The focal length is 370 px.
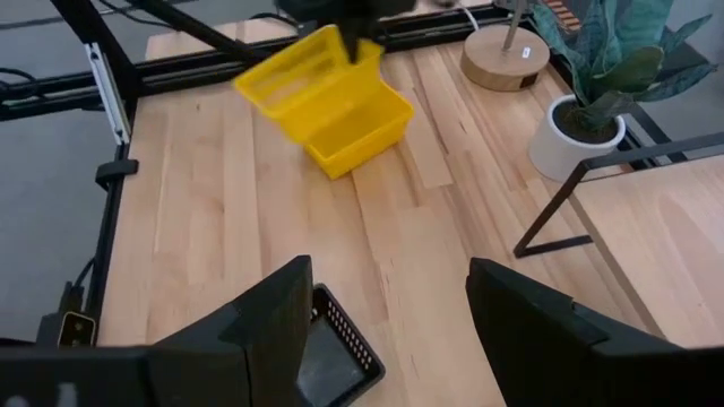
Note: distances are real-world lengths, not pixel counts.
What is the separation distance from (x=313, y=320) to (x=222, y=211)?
20.3cm

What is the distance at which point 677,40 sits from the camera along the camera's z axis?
0.35m

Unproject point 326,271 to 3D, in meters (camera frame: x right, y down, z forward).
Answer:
(-0.038, 0.082, 0.452)

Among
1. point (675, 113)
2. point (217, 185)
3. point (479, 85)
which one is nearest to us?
point (217, 185)

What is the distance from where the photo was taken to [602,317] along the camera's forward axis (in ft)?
0.22

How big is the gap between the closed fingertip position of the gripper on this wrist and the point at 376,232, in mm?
370

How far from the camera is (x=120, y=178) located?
545mm

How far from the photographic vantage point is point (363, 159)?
1.747 feet

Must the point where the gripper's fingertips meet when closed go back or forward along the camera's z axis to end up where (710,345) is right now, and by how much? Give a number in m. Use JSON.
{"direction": "forward", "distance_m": 0.143}

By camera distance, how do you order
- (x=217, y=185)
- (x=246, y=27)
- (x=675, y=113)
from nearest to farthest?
(x=217, y=185) < (x=246, y=27) < (x=675, y=113)

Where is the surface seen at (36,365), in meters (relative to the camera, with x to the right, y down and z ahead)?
(-0.030, 0.015, 0.034)

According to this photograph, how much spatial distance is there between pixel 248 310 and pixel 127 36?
88.4 cm

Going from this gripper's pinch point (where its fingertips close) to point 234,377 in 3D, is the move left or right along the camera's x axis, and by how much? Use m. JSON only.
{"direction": "left", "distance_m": 0.029}

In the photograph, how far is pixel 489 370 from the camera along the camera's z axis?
385 millimetres

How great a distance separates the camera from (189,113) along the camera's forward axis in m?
0.61

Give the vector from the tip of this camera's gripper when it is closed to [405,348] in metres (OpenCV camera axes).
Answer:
(0.042, 0.138, 0.290)

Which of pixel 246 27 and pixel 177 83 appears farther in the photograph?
pixel 246 27

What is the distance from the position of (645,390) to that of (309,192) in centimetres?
48.1

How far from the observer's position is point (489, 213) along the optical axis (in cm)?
48.8

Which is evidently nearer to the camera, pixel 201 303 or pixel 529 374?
pixel 529 374

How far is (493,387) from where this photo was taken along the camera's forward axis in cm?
37.6

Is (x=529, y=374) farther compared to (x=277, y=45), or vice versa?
(x=277, y=45)

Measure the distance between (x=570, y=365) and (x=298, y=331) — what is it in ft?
0.19

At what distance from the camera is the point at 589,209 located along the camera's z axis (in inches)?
12.33

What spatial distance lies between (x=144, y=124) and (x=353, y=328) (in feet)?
1.63

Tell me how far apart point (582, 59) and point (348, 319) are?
0.39m

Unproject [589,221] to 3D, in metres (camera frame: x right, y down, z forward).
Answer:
(0.198, 0.013, 0.310)
